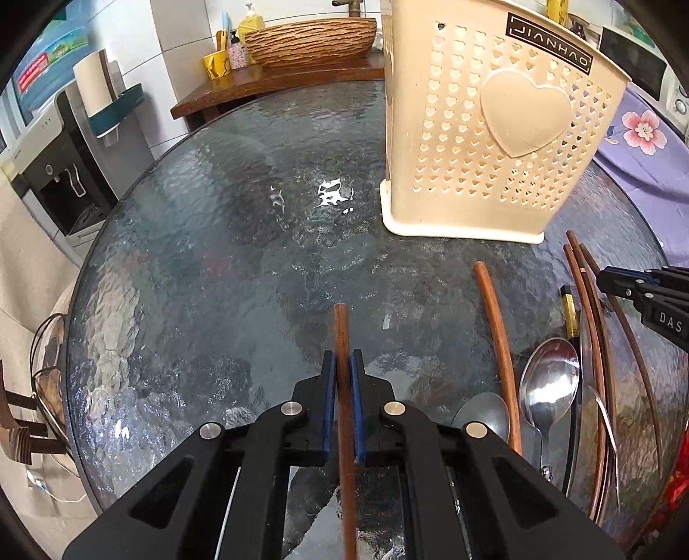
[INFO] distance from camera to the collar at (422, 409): Collar not found
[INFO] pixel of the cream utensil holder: (495, 129)
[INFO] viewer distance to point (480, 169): 4.8 inches
